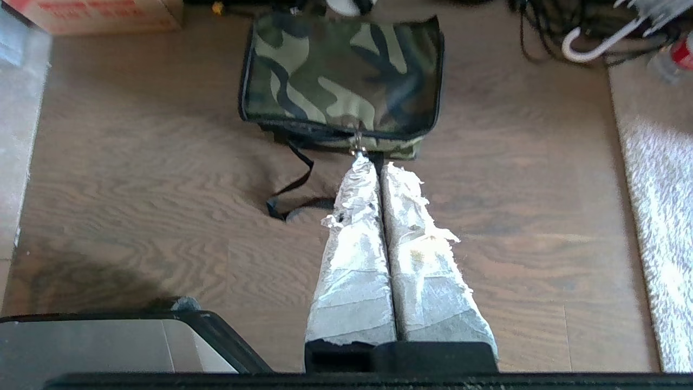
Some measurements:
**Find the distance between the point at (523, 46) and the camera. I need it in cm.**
About 71.0 centimeters.

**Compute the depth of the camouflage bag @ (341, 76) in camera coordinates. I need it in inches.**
About 21.0 inches.

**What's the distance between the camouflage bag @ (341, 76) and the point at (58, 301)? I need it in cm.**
About 68.6 centimeters.

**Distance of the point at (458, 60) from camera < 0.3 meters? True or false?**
False.

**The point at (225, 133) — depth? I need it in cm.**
About 71.1 centimeters.

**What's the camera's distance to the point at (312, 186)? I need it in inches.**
About 26.7 inches.

